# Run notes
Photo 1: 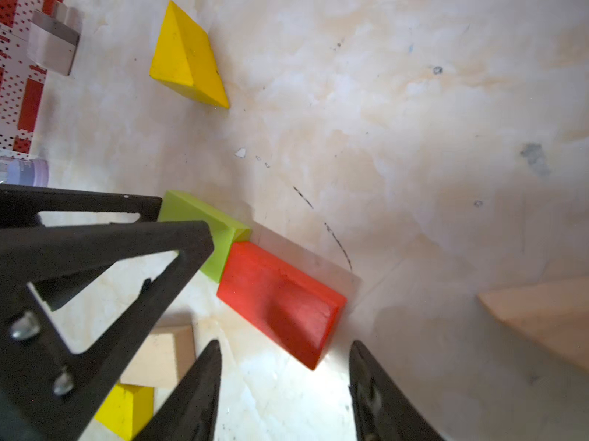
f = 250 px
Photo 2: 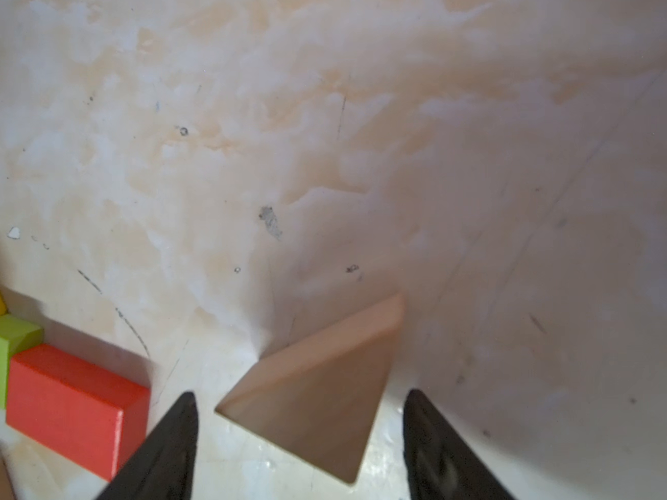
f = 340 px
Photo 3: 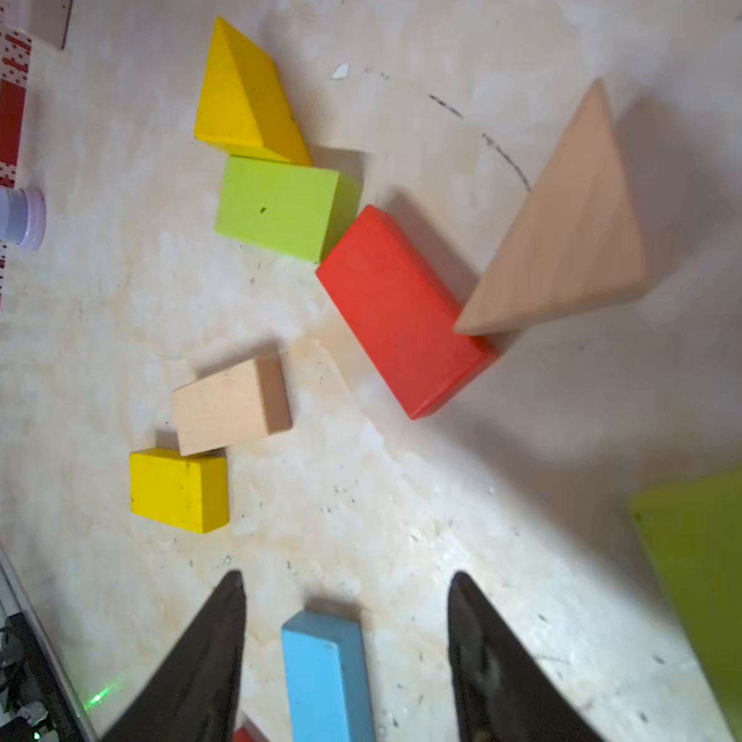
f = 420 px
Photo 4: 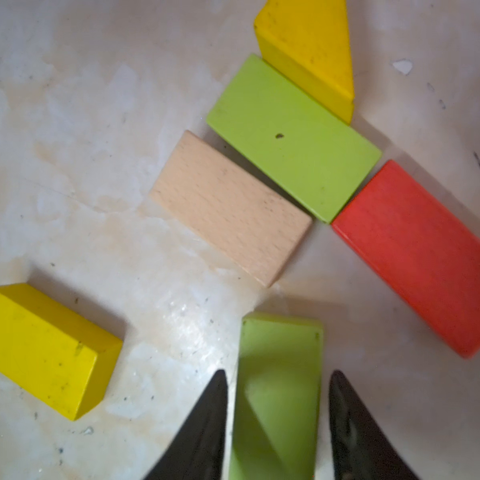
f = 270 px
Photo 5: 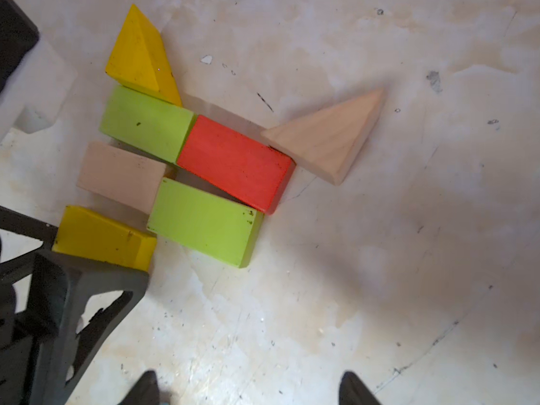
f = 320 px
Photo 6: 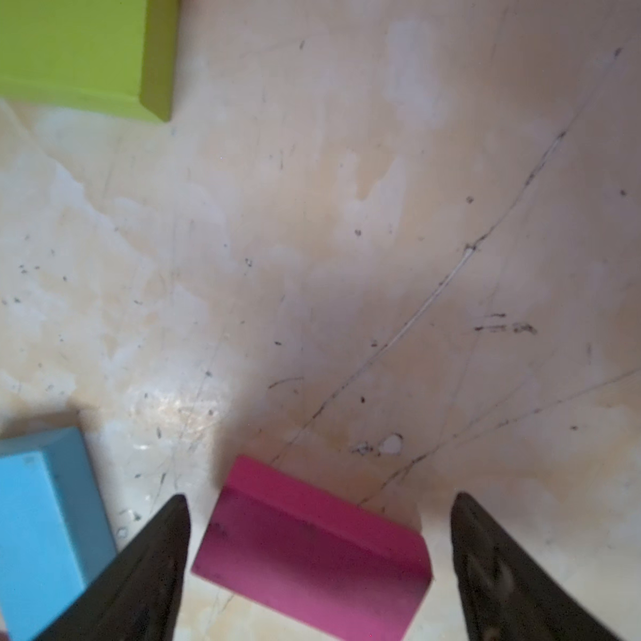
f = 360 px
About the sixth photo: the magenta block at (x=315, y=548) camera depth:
9 centimeters
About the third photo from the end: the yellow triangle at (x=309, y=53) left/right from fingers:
Right 1 centimeter
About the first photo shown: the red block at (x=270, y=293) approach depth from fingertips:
2 centimeters
